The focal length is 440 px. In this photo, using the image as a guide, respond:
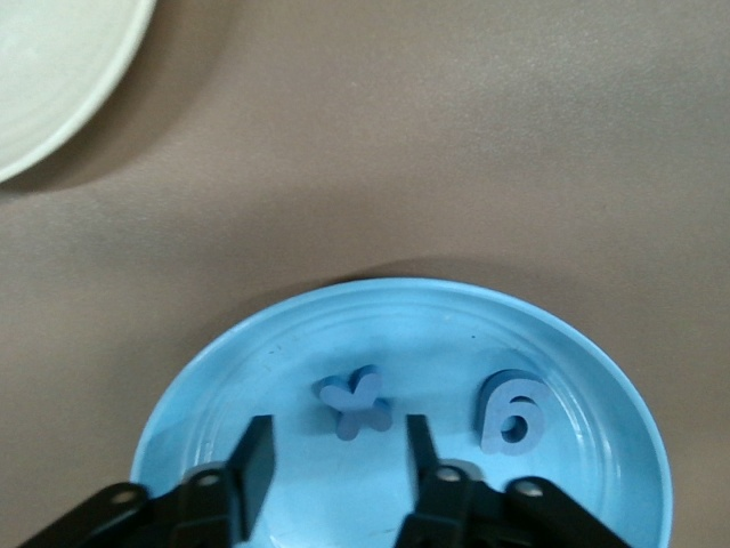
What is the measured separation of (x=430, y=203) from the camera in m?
0.160

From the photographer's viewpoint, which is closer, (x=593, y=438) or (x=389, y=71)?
(x=389, y=71)

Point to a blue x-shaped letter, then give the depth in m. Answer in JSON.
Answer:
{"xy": [356, 402], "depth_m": 0.167}

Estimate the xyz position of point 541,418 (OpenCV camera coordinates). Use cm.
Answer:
(6.6, 5.4, 16.6)

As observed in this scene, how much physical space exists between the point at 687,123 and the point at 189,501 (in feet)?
0.637

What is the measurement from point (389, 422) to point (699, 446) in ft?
0.439

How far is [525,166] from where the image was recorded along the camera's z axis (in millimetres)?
157

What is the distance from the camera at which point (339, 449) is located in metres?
0.179

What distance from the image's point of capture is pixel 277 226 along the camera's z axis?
0.162 meters

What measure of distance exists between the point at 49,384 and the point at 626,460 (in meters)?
0.230

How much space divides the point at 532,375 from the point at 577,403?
2.1 cm

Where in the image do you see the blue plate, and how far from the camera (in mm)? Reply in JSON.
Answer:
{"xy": [593, 377], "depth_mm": 156}

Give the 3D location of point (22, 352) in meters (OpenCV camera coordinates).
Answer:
(-0.139, 0.031, 0.176)

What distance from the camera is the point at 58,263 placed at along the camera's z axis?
0.547 ft

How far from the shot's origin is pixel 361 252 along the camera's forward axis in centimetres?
16.5

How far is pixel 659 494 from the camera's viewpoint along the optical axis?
0.522ft

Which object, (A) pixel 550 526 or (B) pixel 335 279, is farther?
(B) pixel 335 279

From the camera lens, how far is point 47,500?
0.193 m

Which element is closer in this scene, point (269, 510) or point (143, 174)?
point (143, 174)
